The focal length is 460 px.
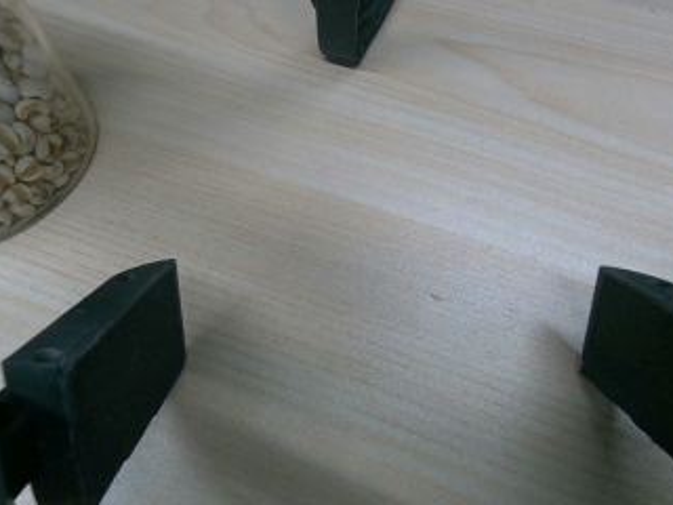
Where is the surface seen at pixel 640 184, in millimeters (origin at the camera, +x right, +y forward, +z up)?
(81, 120, 18)

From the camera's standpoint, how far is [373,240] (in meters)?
0.113

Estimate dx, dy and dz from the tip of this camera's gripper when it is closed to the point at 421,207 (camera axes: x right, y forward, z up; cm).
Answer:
(1.2, 0.5, 1.8)

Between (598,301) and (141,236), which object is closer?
(598,301)

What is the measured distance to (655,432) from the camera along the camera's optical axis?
0.071 meters

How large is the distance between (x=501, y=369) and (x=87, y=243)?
0.336 feet

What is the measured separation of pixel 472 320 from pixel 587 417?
0.098 feet

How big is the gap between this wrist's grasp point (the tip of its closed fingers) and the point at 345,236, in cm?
1.3

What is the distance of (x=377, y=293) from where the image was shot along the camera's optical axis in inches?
4.19

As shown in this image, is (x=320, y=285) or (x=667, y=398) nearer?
(x=667, y=398)

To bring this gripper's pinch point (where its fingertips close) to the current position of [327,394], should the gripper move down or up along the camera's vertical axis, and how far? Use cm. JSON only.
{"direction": "down", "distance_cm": 2.3}

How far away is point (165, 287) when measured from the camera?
7.5cm

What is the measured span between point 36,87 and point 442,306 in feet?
0.354

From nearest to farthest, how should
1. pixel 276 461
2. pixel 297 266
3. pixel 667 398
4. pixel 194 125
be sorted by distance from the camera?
pixel 667 398
pixel 276 461
pixel 297 266
pixel 194 125

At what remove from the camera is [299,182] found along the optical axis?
12.2 cm

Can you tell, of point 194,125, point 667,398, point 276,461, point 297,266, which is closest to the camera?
point 667,398

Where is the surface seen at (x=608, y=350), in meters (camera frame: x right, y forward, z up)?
(0.048, 0.080, -0.017)

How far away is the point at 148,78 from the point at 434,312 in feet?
0.364

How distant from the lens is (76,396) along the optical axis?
0.054 meters

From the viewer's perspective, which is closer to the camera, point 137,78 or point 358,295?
point 358,295

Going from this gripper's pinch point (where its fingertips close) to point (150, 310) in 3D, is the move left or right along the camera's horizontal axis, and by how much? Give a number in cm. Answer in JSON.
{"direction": "left", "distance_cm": 3.8}

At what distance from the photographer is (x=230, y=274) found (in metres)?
0.109

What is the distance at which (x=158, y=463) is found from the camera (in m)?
0.090

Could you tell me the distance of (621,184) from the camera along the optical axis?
0.120 m

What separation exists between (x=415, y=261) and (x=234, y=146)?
0.196ft

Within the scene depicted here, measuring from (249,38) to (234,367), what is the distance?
4.22 inches

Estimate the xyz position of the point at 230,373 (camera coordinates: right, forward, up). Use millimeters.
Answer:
(-23, 98, -26)
